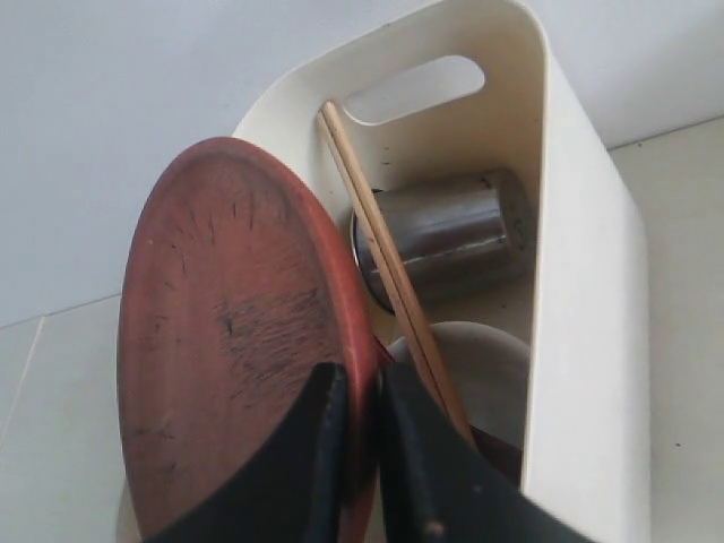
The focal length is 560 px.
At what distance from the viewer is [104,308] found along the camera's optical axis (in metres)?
0.649

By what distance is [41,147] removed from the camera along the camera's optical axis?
0.368m

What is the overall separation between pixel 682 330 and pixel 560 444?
0.448 ft

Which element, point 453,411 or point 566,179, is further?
point 453,411

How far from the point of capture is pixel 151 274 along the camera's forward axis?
0.201 meters

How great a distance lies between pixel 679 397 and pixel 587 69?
0.150 m

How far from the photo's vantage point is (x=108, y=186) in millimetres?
409

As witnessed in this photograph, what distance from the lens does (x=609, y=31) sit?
0.767ft

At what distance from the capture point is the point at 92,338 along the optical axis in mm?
638

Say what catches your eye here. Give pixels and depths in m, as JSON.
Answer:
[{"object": "pale bowl", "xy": [488, 375], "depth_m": 0.273}, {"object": "steel cup", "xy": [446, 231], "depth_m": 0.284}, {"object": "round brown plate", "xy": [233, 341], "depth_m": 0.165}, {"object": "cream bin", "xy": [577, 341], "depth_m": 0.169}]

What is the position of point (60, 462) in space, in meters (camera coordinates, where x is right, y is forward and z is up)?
(-0.306, 0.576, -0.218)

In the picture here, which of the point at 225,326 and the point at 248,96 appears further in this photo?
the point at 248,96

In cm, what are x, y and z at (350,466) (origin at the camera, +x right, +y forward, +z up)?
(-0.1, 7.8, -3.0)

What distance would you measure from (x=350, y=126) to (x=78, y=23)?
0.136m

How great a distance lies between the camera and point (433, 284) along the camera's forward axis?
0.299 m

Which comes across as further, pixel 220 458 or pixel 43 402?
pixel 43 402

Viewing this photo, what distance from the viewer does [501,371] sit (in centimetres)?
26.4

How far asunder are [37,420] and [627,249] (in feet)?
2.178
